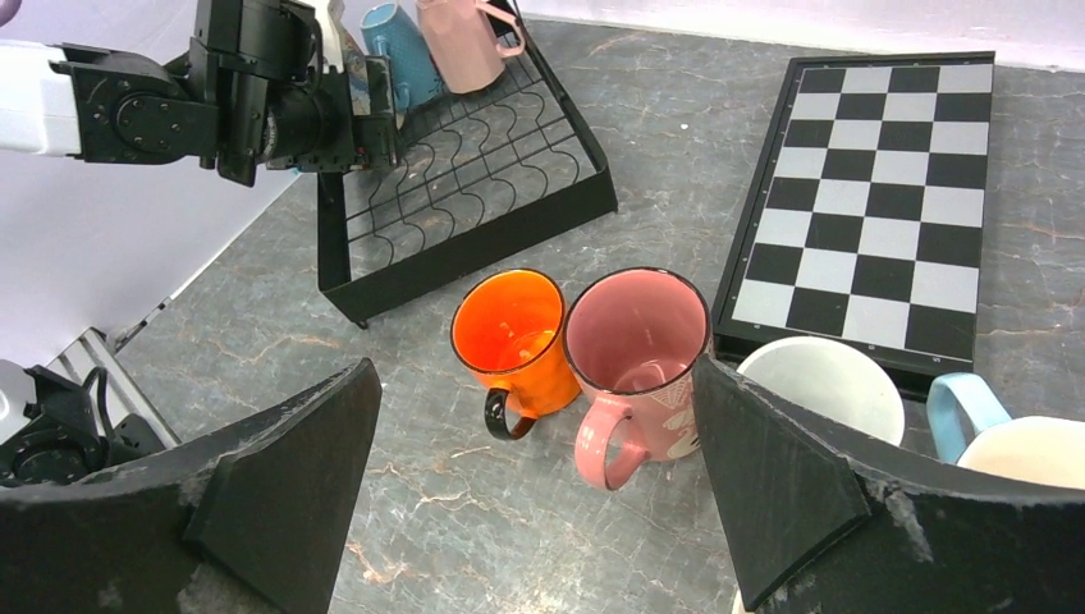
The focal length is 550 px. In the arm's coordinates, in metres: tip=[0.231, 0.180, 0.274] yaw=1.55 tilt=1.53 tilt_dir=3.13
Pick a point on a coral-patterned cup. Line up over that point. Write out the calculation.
Coral-patterned cup: at (639, 329)
Spot straight below the gripper: (663, 572)
Error right in the picture ≈ 0.012 m (measured in the arm's xy plane; from this camera angle, the point appears left of the landing spot)
Error up in the picture ≈ 0.138 m
Picture right, in the arm's axes = (cos(yaw), sin(yaw)) = (cos(1.55), sin(1.55)) = (0.021, 1.000)
Picture up, in the arm's axes = (-sin(yaw), cos(yaw)) = (-1.000, 0.021)
Move = error right * picture right + error up * picture up = 0.012 * (0.021, 1.000) + 0.138 * (-1.000, 0.021) = (-0.138, 0.015) m
New position = tip + move = (0.231, 0.180) + (-0.138, 0.015) = (0.093, 0.195) m
Length of the move = sqrt((-0.138)^2 + 0.015^2) = 0.139 m
Already lined up (within 0.02 m)? 0.139 >= 0.02, so no
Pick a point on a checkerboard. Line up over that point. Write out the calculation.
Checkerboard: at (852, 267)
Spot straight below the gripper: (663, 572)
Error right in the picture ≈ 0.162 m
Error up in the picture ≈ 0.177 m
Picture right, in the arm's axes = (cos(yaw), sin(yaw)) = (cos(1.55), sin(1.55)) = (0.021, 1.000)
Picture up, in the arm's axes = (-sin(yaw), cos(yaw)) = (-1.000, 0.021)
Move = error right * picture right + error up * picture up = 0.162 * (0.021, 1.000) + 0.177 * (-1.000, 0.021) = (-0.174, 0.166) m
New position = tip + move = (0.231, 0.180) + (-0.174, 0.166) = (0.057, 0.346) m
Length of the move = sqrt((-0.174)^2 + 0.166^2) = 0.240 m
Already lined up (within 0.02 m)? 0.240 >= 0.02, so no
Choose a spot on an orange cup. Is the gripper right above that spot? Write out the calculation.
Orange cup: at (509, 312)
Spot straight below the gripper: (663, 572)
Error right in the picture ≈ -0.090 m
Error up in the picture ≈ 0.188 m
Picture right, in the arm's axes = (cos(yaw), sin(yaw)) = (cos(1.55), sin(1.55)) = (0.021, 1.000)
Picture up, in the arm's axes = (-sin(yaw), cos(yaw)) = (-1.000, 0.021)
Move = error right * picture right + error up * picture up = -0.090 * (0.021, 1.000) + 0.188 * (-1.000, 0.021) = (-0.190, -0.086) m
New position = tip + move = (0.231, 0.180) + (-0.190, -0.086) = (0.041, 0.094) m
Length of the move = sqrt((-0.190)^2 + (-0.086)^2) = 0.209 m
Lined up (within 0.02 m)? 0.209 >= 0.02, so no
